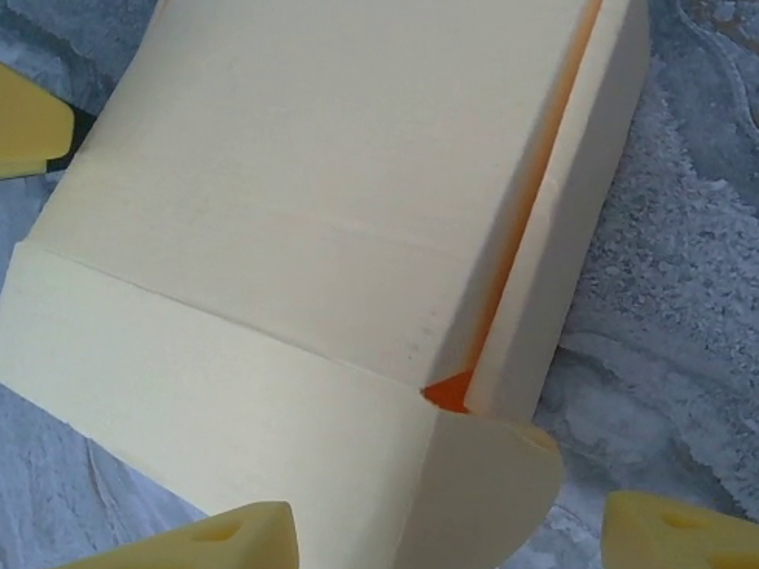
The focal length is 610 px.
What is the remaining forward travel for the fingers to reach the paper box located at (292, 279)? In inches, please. 1.9 in
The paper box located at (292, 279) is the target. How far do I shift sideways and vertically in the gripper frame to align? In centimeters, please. 3.2 cm left / 2.0 cm up
